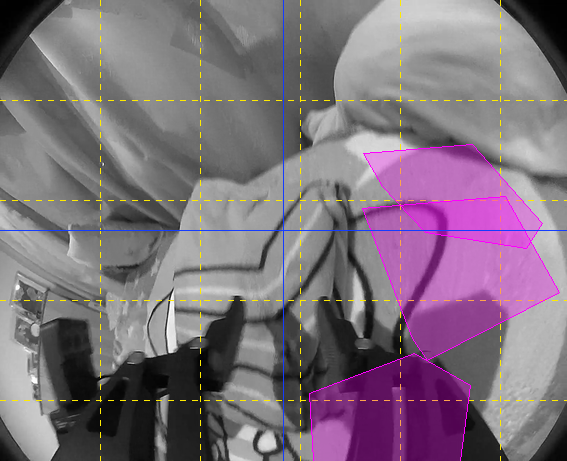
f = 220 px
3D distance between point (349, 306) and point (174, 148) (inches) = 14.2
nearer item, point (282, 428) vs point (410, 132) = point (282, 428)
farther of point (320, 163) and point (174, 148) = point (174, 148)
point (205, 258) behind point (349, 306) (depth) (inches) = 1.8
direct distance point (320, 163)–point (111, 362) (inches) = 86.7
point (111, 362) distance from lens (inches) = 50.7
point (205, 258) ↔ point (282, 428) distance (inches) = 7.0
